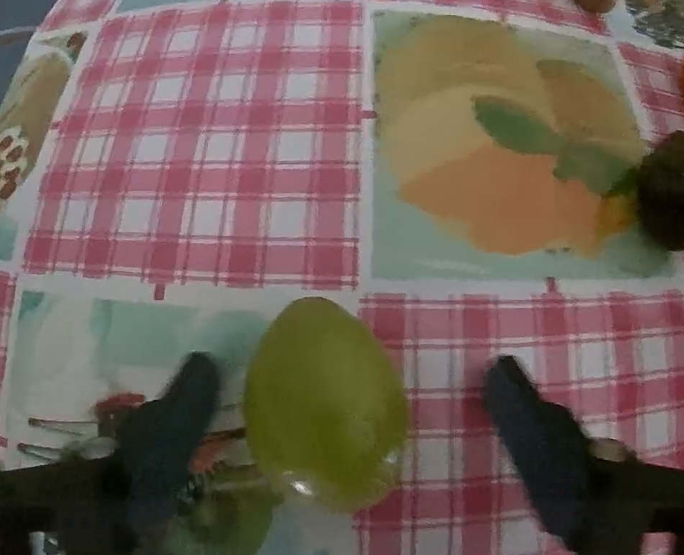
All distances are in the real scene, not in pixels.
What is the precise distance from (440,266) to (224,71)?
0.110 meters

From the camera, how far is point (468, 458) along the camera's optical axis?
117 millimetres

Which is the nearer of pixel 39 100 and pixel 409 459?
pixel 409 459

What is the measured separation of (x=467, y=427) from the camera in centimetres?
12.0

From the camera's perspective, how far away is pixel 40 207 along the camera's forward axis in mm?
140

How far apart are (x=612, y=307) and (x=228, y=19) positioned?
0.190 m

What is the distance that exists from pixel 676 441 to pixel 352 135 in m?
0.159

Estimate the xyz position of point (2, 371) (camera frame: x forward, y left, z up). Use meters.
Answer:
(0.122, 0.121, -0.037)

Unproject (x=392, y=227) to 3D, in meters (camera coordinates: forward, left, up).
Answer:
(0.138, -0.016, 0.016)

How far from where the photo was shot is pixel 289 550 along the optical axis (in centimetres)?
10.7

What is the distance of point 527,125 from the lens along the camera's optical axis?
14.9cm

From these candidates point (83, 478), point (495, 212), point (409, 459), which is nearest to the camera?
point (83, 478)

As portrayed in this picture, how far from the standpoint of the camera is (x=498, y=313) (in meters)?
0.130

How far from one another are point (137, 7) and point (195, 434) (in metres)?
0.194

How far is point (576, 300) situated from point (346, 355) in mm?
82

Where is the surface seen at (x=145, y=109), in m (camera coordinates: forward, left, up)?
(0.151, 0.077, 0.064)

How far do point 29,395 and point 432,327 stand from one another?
13.6 cm

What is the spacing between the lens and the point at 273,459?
0.303ft

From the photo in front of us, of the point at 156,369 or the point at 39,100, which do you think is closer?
the point at 156,369

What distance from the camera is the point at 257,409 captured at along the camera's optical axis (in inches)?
3.80

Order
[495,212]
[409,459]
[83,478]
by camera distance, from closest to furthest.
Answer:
1. [83,478]
2. [409,459]
3. [495,212]

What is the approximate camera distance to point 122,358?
4.94 inches
